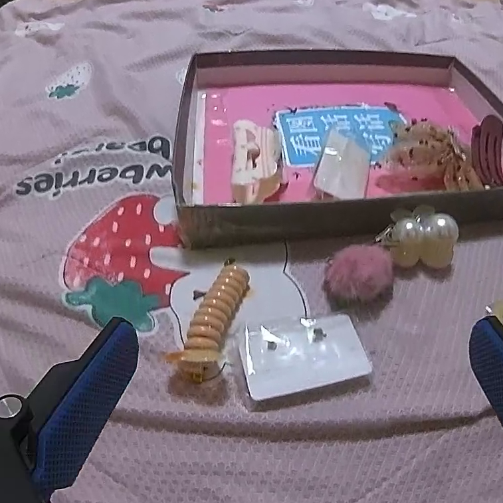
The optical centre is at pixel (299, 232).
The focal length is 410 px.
x, y, z in inches of the pink pom-pom relative to the camera (x right, y down, z forward)? [1.3, 1.4, 8.7]
